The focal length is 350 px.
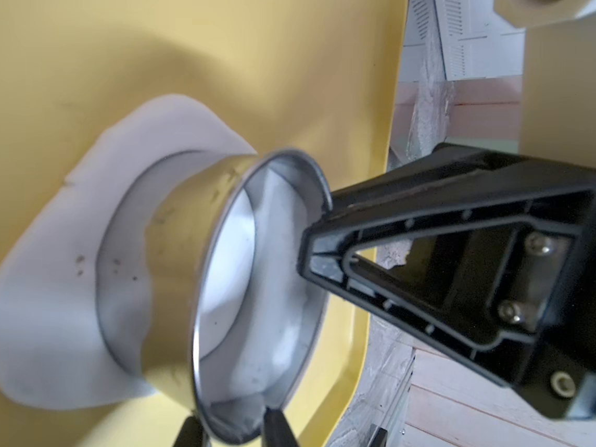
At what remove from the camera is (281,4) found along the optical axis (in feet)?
0.404

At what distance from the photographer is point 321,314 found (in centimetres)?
11.5

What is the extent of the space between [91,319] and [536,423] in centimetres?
75.6

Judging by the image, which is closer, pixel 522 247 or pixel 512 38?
pixel 522 247

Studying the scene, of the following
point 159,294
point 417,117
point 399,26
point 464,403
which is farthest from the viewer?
point 464,403

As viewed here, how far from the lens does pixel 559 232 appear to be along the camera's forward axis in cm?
11.2

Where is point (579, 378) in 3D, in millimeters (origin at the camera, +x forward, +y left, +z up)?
(114, -77, -41)

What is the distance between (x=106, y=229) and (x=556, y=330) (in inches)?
5.07

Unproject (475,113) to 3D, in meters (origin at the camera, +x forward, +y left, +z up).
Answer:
(0.608, -0.267, 0.159)

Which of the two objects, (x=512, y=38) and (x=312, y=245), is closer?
(x=312, y=245)

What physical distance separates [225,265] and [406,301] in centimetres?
5.6

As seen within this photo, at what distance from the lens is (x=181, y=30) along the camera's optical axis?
8.6cm

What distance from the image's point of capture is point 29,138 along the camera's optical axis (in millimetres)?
59

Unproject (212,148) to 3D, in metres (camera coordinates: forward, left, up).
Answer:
(0.101, 0.026, 0.021)

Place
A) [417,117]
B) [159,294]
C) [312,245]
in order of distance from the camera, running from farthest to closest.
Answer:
[417,117] > [312,245] > [159,294]

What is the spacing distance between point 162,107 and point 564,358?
5.09 inches

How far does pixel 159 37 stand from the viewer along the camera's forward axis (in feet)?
0.264

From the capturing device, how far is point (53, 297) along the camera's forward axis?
6.8cm

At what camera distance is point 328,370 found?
242 millimetres

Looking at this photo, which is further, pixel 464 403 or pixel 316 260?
pixel 464 403

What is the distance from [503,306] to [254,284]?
75 millimetres

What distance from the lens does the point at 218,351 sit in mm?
108

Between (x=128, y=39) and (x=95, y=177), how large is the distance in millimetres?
30
